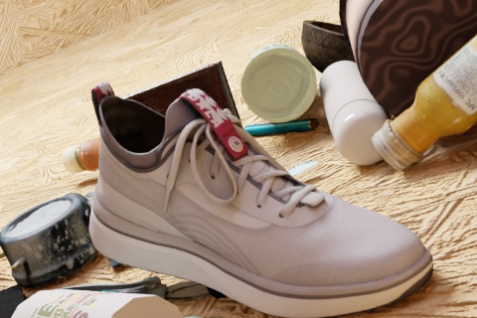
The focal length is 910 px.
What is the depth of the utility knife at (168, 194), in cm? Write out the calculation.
Opposite edges: (88, 196), (312, 166)
Actual size parallel to the image plane ~ 19.5 cm
Size in pixels = sqrt((312 - 88)**2 + (196 - 166)**2) = 226 px
Distance = focal length * actual size / size in pixels = 910 * 19.5 / 226 = 78.5 cm
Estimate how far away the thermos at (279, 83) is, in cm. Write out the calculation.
Opposite edges: (279, 44), (279, 122)
Actual size parallel to the image plane ~ 8.8 cm
Size in pixels = 122 - 44 = 78 px
Distance = focal length * actual size / size in pixels = 910 * 8.8 / 78 = 102.7 cm
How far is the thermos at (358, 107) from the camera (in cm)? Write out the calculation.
Opposite edges: (334, 62), (373, 164)
Actual size parallel to the image plane ~ 10.3 cm
Size in pixels = sqrt((373 - 334)**2 + (164 - 62)**2) = 109 px
Distance = focal length * actual size / size in pixels = 910 * 10.3 / 109 = 86.0 cm
